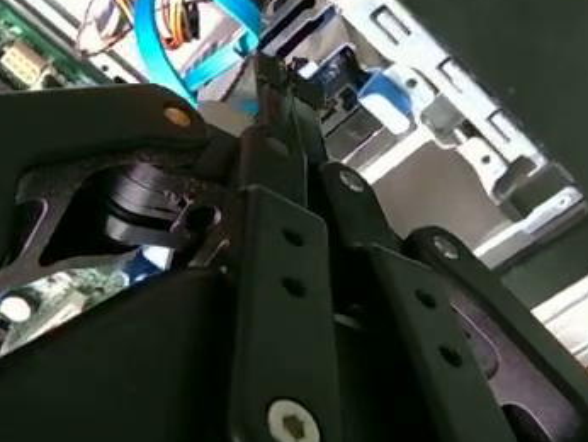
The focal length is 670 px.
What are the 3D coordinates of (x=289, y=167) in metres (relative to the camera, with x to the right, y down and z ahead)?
(-0.001, -0.010, 0.120)

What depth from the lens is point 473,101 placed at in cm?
19.5

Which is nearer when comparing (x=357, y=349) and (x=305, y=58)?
(x=357, y=349)

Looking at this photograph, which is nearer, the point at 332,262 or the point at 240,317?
the point at 240,317

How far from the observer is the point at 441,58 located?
0.19 metres

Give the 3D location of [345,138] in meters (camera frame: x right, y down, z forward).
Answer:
(0.017, -0.027, 0.218)

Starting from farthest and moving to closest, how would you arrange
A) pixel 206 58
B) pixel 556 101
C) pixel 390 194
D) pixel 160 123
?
pixel 390 194 → pixel 206 58 → pixel 556 101 → pixel 160 123

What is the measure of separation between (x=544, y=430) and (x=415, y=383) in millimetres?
34

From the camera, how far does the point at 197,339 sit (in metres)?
0.08

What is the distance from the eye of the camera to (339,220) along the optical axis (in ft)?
0.39

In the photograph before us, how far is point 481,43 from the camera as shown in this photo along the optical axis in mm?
179

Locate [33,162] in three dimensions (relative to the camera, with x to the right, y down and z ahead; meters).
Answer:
(-0.034, -0.008, 0.084)

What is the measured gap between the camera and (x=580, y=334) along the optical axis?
49.2 cm

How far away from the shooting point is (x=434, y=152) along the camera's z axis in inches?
12.49

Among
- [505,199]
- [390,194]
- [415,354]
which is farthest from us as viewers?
[390,194]

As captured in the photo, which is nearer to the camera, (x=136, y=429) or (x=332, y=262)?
(x=136, y=429)

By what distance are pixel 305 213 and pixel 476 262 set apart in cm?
4.1

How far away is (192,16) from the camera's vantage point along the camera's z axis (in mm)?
323

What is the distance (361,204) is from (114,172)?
4.6 centimetres

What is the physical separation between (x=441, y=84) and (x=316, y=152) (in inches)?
2.58

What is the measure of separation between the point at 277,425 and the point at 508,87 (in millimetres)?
146

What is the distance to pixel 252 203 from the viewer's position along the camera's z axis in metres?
0.10

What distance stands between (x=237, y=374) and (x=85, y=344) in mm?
17
